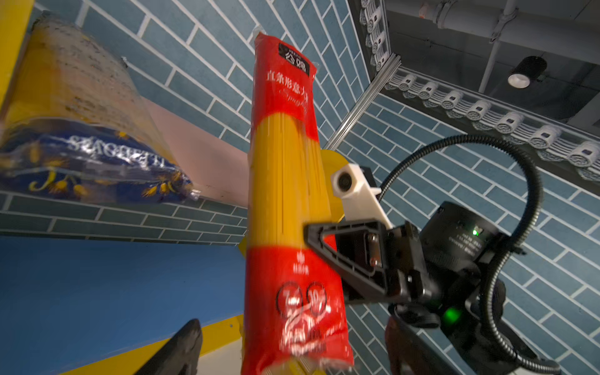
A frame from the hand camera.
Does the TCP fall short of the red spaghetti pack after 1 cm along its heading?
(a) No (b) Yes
b
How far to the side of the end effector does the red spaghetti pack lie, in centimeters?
right: 0.3 cm
